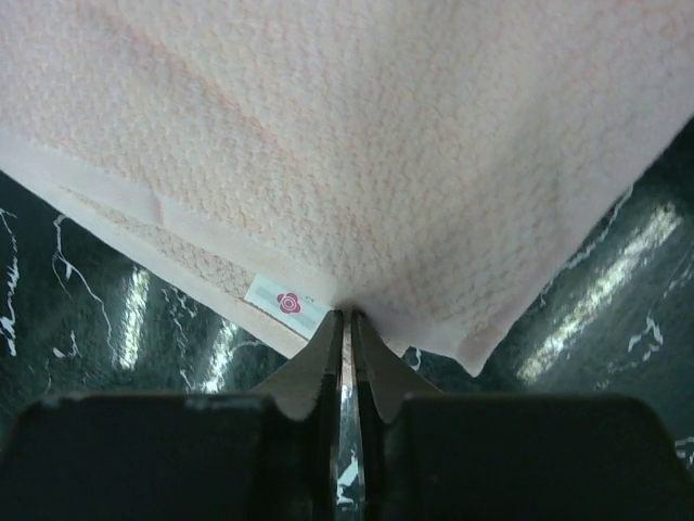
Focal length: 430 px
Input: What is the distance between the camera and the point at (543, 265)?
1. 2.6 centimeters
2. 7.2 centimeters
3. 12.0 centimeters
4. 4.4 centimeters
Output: 3. 12.0 centimeters
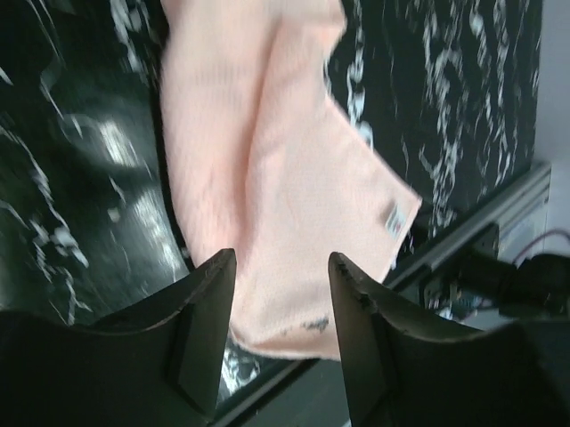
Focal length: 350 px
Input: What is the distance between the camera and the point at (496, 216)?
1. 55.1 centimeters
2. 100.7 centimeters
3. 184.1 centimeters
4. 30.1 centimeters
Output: 1. 55.1 centimeters
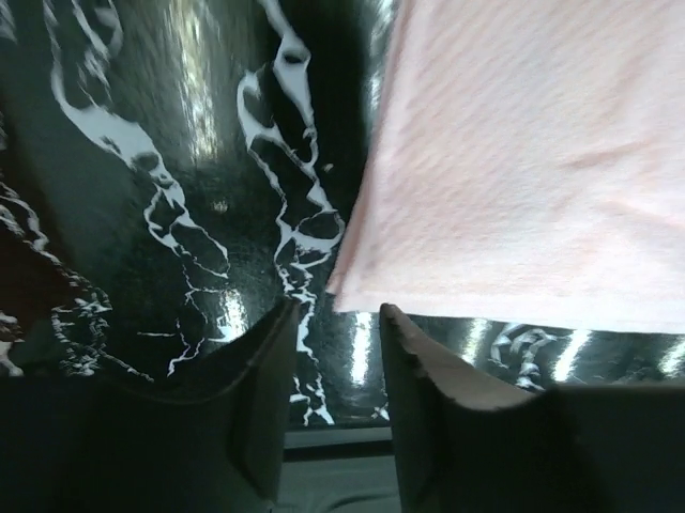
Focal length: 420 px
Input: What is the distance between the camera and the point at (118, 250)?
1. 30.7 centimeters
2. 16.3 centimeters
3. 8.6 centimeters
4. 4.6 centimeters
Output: 2. 16.3 centimeters
